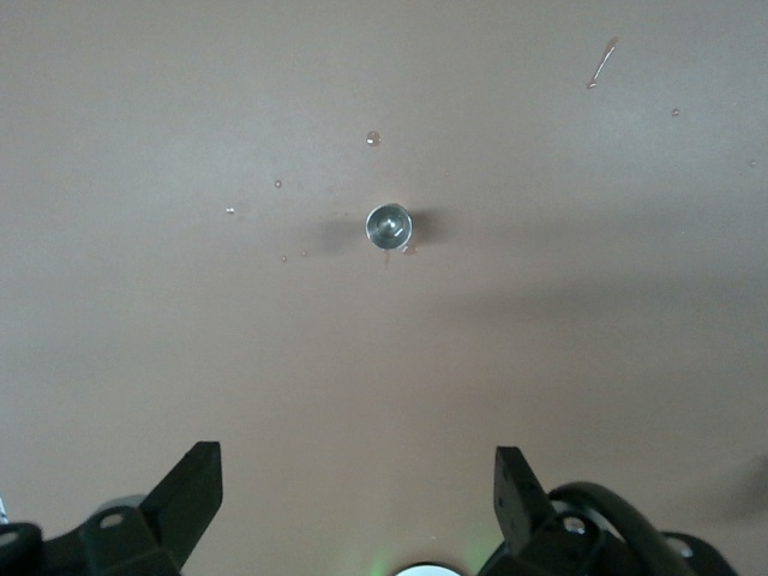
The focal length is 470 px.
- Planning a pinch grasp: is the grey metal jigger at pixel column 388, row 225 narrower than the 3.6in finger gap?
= Yep.
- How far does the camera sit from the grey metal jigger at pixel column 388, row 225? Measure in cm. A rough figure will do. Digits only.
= 49
